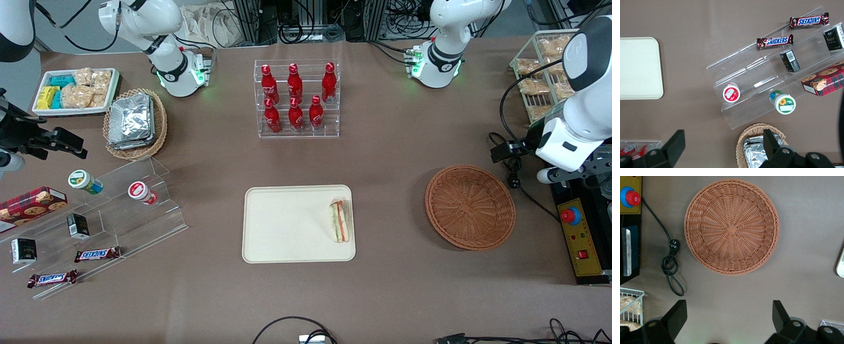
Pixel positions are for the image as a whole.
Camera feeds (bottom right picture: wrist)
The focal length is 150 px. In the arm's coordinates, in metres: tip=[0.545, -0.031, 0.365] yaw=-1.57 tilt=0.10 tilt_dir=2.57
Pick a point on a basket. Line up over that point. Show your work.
Basket: at (731, 227)
Spot straight below the gripper: (743, 245)
Error right in the picture ≈ -0.041 m
Error up in the picture ≈ 0.061 m
Picture right, in the arm's axes = (cos(yaw), sin(yaw)) = (cos(-1.57), sin(-1.57)) = (0.001, -1.000)
Picture up, in the arm's axes = (-sin(yaw), cos(yaw)) = (1.000, 0.001)
Move = error right * picture right + error up * picture up = -0.041 * (0.001, -1.000) + 0.061 * (1.000, 0.001) = (0.061, 0.041) m
Goal = tip + move = (0.545, -0.031) + (0.061, 0.041) = (0.606, 0.010) m
Length of the move = sqrt(0.061^2 + 0.041^2) = 0.073 m
Lined up before the move (within 0.02 m)? 0.073 >= 0.02, so no
